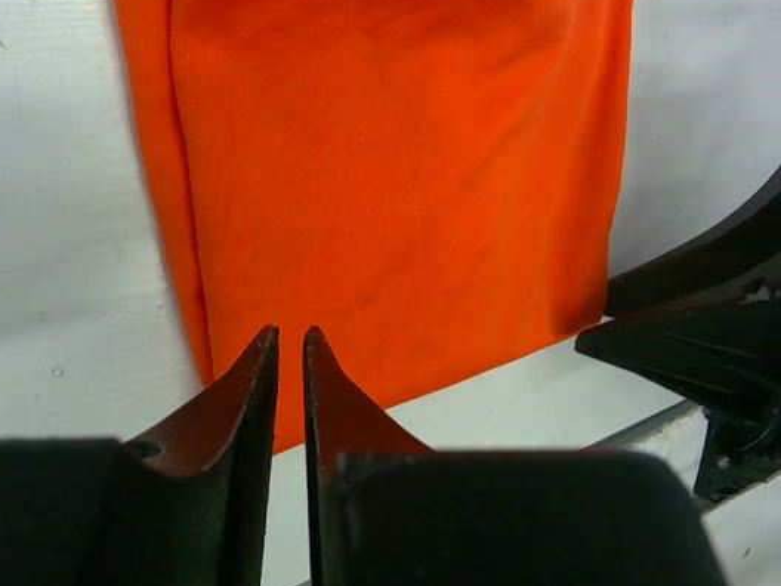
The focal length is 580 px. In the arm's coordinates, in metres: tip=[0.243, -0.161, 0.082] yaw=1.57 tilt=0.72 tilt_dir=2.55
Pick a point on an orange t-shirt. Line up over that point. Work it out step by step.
Orange t-shirt: pixel (382, 93)
Spot straight below the gripper: (209, 292)
Offset right in the picture ≈ 0.066 m
Offset up in the picture ≈ 0.069 m
Picture right, in the arm's axes = (cos(yaw), sin(yaw)) = (cos(1.57), sin(1.57)) = (0.001, 1.000)
Picture up, in the arm's axes = (-sin(yaw), cos(yaw)) = (-1.000, 0.001)
Move = offset right × picture right + offset up × picture up = 0.066 × (0.001, 1.000) + 0.069 × (-1.000, 0.001) = (-0.069, 0.066) m
Goal = tip + move = (0.243, -0.161) + (-0.069, 0.066) = (0.174, -0.095) m
Length of the move = √((-0.069)² + 0.066²) = 0.095 m
Lined up before moving (within 0.02 m)? 0.095 ≥ 0.02, so no
